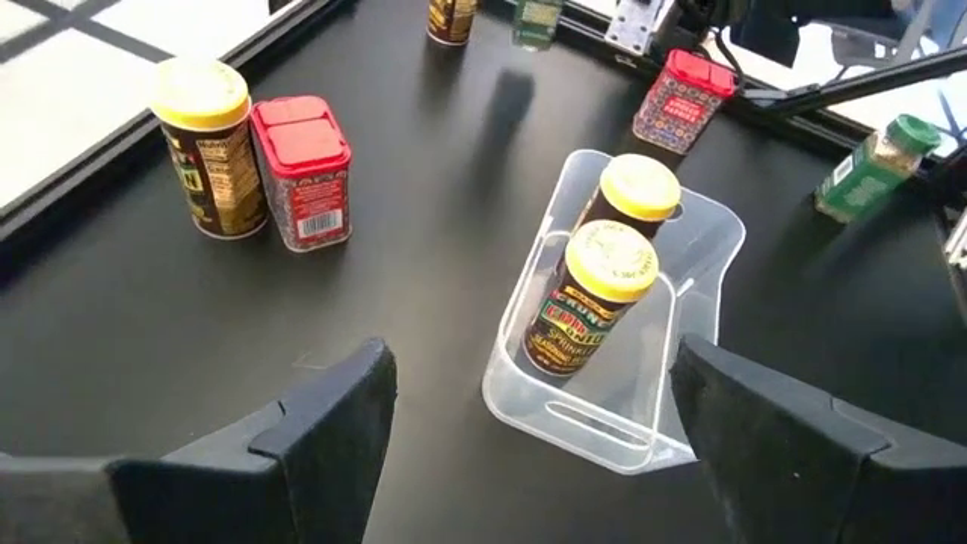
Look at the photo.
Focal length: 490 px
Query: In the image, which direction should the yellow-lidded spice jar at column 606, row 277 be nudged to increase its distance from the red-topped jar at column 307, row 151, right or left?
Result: right
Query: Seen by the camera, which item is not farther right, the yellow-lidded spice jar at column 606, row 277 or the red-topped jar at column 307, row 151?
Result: the red-topped jar
